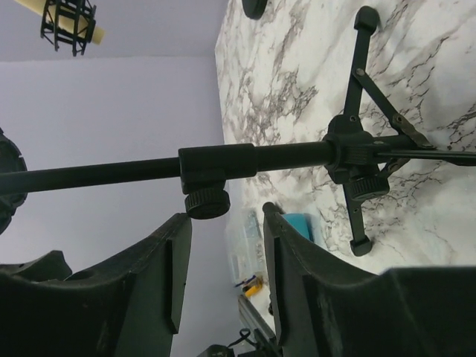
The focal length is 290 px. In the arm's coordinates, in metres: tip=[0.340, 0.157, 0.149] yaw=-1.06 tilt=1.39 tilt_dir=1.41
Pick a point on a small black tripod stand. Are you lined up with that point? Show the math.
Small black tripod stand: at (351, 154)
Spot straight below the gripper: (228, 218)
Gap right in the picture: about -0.012 m, after correcting for the viewing angle (in raw pixels, the point is right of the landing spot)
Gap up in the picture: about 0.028 m
Picture right, in the arm's axes = (cos(yaw), sin(yaw)) = (cos(-1.06), sin(-1.06)) = (0.489, -0.872)
Picture up, in the arm's axes = (-sin(yaw), cos(yaw)) = (0.872, 0.489)
Move = gap right * picture right + gap up * picture up = -0.012 * (0.489, -0.872) + 0.028 * (0.872, 0.489) = (0.019, 0.024) m
Target = tip + move = (0.340, 0.157) + (0.019, 0.024) = (0.359, 0.181) m
Distance to move = sqrt(0.019^2 + 0.024^2) = 0.031 m
Lined up (within 0.02 m)? 0.031 >= 0.02, so no
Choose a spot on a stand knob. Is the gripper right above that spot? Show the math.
Stand knob: at (207, 204)
Spot straight below the gripper: (228, 218)
Gap right in the picture: about 0.001 m
Gap up in the picture: about 0.010 m
Picture right, in the arm's axes = (cos(yaw), sin(yaw)) = (cos(-1.06), sin(-1.06)) = (0.489, -0.872)
Picture up, in the arm's axes = (-sin(yaw), cos(yaw)) = (0.872, 0.489)
Move = gap right * picture right + gap up * picture up = 0.001 * (0.489, -0.872) + 0.010 * (0.872, 0.489) = (0.009, 0.004) m
Target = tip + move = (0.340, 0.157) + (0.009, 0.004) = (0.349, 0.161) m
Distance to move = sqrt(0.009^2 + 0.004^2) = 0.010 m
Lined up (within 0.02 m)? 0.010 < 0.02, so yes
